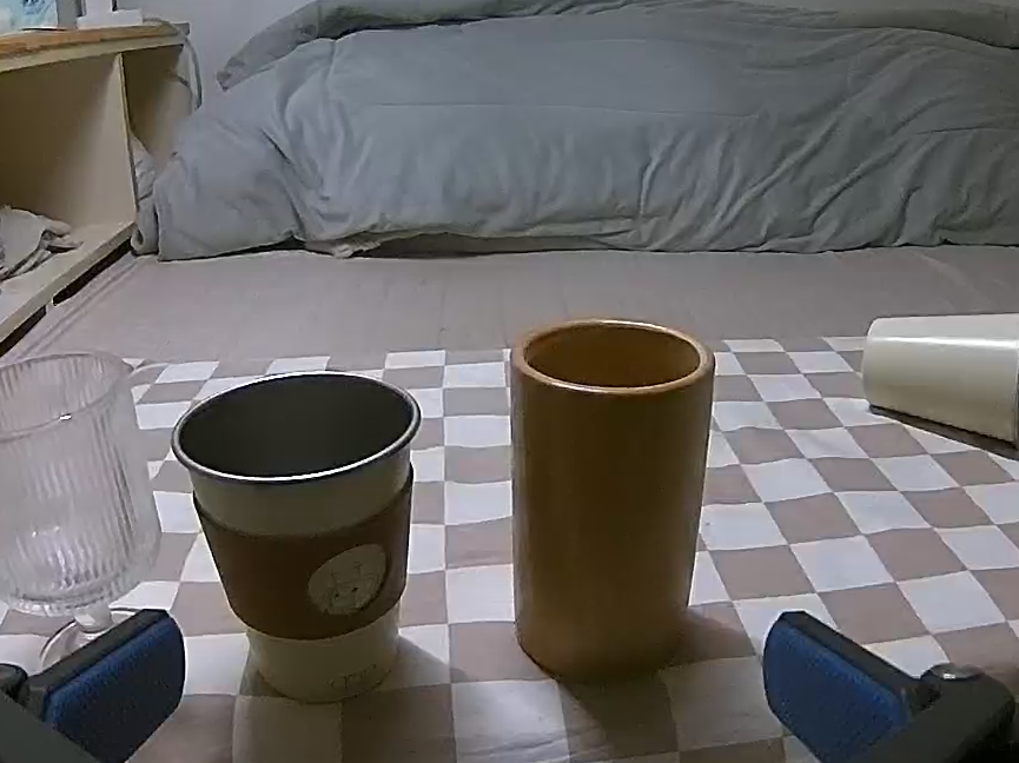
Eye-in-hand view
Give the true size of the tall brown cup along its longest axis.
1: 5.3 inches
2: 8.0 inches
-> 1
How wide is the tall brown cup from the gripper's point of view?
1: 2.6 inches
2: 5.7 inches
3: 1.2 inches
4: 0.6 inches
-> 1
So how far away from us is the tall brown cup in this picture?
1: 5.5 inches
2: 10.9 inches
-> 2
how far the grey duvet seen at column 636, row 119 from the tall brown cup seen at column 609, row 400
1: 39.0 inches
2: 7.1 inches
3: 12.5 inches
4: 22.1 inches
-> 1
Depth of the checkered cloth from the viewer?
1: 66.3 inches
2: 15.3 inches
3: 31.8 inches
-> 2
